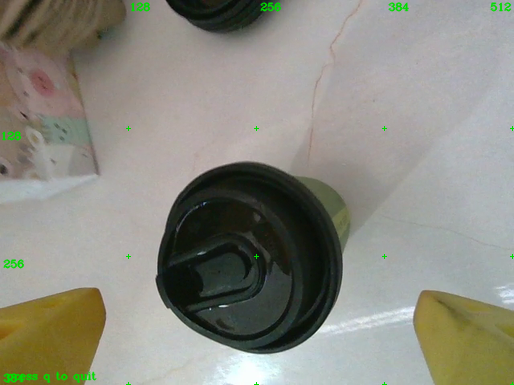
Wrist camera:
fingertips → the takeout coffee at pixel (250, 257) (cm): 3
